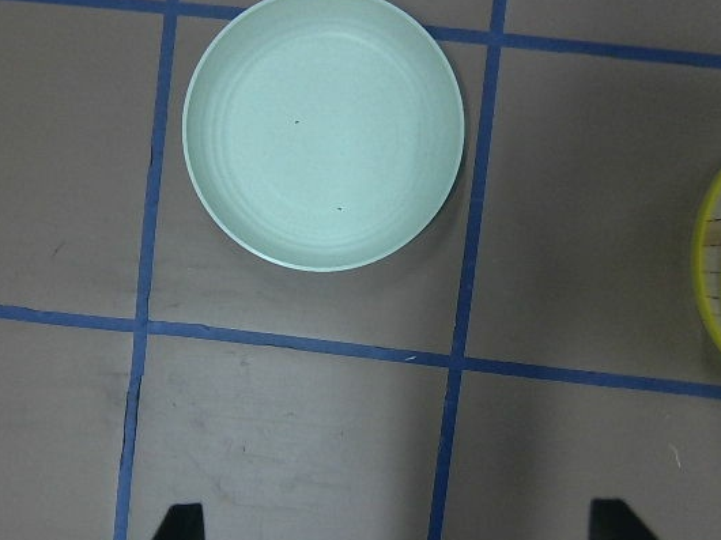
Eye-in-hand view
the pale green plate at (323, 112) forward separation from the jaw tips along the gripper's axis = 32.3 cm
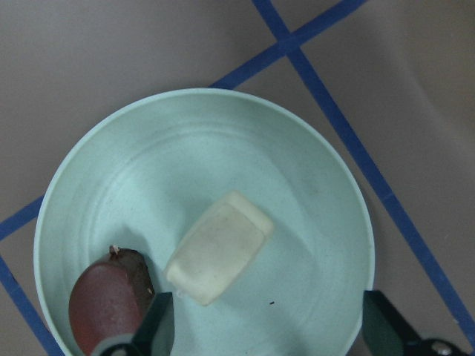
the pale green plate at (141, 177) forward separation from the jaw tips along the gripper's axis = 6.5 cm
